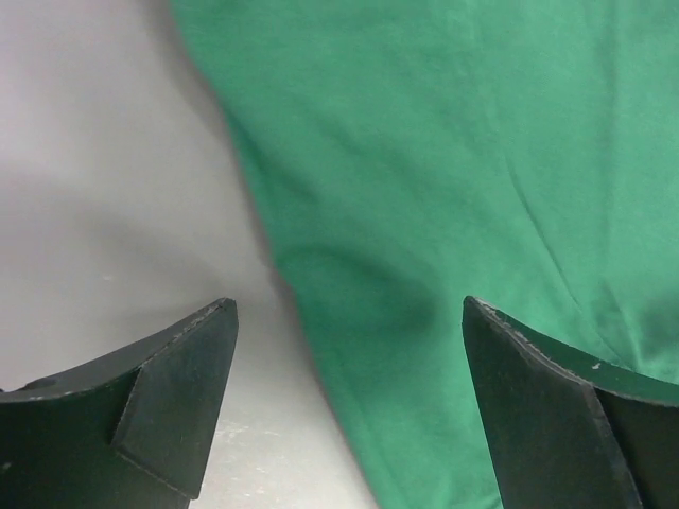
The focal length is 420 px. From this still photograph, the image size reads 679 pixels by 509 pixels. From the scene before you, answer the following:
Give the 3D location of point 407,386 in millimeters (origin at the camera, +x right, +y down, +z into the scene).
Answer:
(26, 55, 173)

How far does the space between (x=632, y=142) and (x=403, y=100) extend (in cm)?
11.7

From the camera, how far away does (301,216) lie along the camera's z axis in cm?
14.9

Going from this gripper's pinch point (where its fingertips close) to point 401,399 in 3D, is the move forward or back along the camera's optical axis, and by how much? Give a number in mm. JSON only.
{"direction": "forward", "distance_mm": 23}

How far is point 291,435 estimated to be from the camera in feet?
0.526

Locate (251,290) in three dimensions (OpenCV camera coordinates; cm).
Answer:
(-3.3, 1.2, 14.8)

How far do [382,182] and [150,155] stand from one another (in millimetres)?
81

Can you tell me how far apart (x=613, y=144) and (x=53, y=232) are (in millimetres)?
225

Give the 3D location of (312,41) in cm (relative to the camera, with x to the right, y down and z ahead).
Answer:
(-1.1, -7.3, 14.1)

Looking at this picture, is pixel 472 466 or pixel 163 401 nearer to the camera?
pixel 163 401

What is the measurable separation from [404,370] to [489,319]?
0.202 ft

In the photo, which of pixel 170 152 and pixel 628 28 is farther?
pixel 628 28

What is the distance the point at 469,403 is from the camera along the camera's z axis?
184mm

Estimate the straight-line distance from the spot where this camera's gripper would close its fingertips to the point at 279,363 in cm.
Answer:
3.4

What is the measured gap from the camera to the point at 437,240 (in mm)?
167

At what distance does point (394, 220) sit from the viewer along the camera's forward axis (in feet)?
0.525

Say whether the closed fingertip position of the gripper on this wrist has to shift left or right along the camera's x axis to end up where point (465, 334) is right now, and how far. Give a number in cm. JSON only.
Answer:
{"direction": "right", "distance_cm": 4.1}

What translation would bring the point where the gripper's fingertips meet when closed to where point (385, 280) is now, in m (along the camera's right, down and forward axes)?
(0.015, -0.009, 0.013)

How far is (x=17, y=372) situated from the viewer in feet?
0.426

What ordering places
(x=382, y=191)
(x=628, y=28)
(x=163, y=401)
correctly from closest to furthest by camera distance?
1. (x=163, y=401)
2. (x=382, y=191)
3. (x=628, y=28)

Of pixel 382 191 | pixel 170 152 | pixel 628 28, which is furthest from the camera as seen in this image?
pixel 628 28

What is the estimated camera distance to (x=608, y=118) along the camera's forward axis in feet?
0.601

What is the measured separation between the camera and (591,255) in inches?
7.56

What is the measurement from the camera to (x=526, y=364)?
0.308 ft

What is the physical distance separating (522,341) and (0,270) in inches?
5.91

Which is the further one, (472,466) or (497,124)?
(472,466)

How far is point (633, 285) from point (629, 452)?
6.94 inches
